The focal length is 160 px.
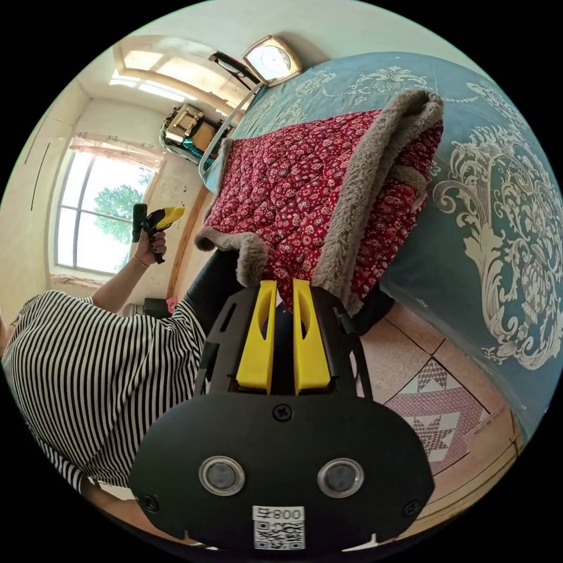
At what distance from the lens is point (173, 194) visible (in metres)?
2.588

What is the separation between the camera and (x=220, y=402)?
0.151 feet

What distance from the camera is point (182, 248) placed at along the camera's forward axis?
3305mm

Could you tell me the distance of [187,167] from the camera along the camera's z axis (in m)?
2.427

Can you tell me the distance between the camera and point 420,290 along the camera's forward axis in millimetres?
217

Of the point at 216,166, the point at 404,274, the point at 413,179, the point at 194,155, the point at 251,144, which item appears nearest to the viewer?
the point at 413,179

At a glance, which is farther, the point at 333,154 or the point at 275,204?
the point at 275,204

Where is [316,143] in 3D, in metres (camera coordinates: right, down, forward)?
(0.058, -0.250, 0.224)

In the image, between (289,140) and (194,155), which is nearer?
(289,140)

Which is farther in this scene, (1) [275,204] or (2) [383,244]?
(1) [275,204]

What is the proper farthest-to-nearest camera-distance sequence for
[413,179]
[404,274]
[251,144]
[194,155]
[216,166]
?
[194,155]
[216,166]
[251,144]
[404,274]
[413,179]

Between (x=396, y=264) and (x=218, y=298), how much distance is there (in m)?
0.433

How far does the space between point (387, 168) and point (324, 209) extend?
10.6 cm

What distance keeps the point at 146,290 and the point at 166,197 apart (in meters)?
2.268

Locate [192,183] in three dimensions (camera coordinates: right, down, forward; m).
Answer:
(-1.879, -2.091, 2.678)

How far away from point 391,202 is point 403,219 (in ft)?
0.090

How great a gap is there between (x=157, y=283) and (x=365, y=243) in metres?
4.470

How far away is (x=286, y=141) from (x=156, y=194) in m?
3.618

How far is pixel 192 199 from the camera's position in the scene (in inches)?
113.52

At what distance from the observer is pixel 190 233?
10.594 feet

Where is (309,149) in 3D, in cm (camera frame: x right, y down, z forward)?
(4.6, -24.4, 23.3)

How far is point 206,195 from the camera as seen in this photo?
2991 millimetres

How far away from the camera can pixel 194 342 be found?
384mm
